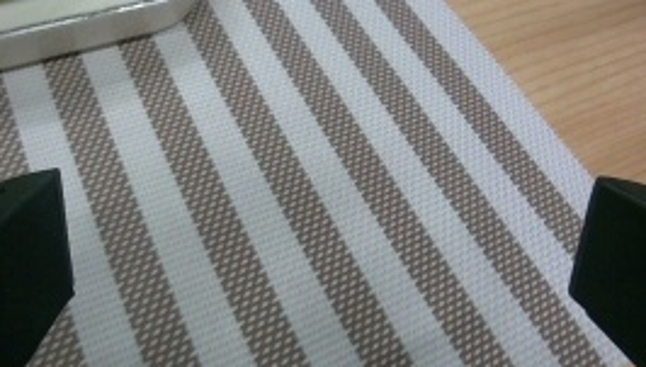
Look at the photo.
In this image, the depth of the point at <265, 219> is roughly 13.8cm.
The straight-line distance between the point at <431, 76> and the point at <397, 52> is 1.4cm.
The z-distance from the camera to the point at <95, 161> is 13.6cm.
The 3D distance between the point at <265, 219> and the point at <520, 261> comes to 7.0cm.
Seen from the camera, the point at <520, 261> lies at a depth of 14.9cm.
Relative to the camera, the point at <120, 30> sits at a depth of 15.0cm.
From the lens, the point at <261, 314> is about 12.5cm away.
